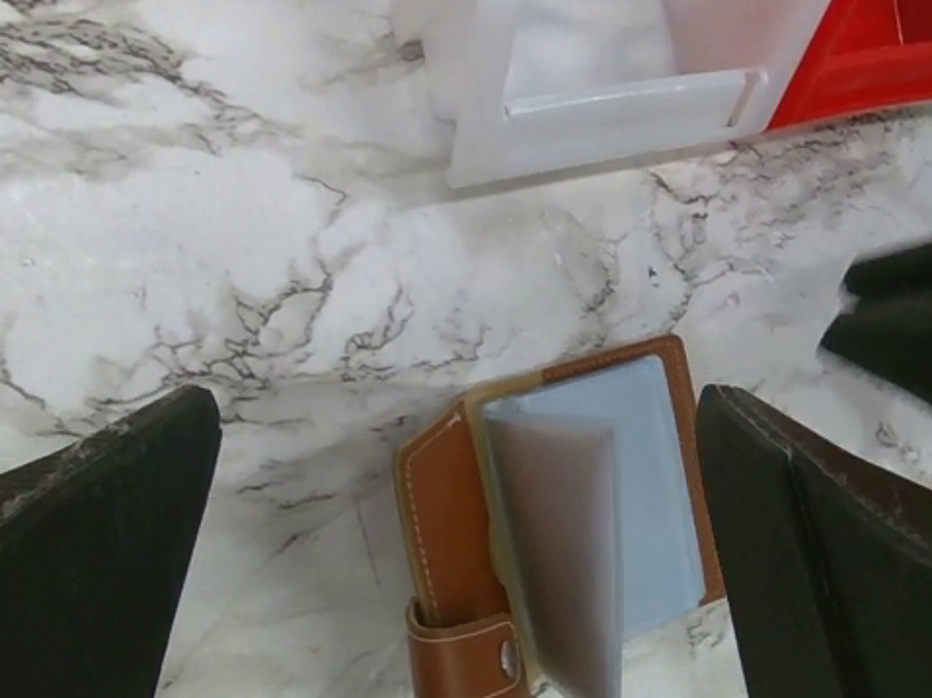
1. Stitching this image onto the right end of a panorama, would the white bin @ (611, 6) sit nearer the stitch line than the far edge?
no
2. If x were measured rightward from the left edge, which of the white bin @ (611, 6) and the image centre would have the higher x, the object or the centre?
the object
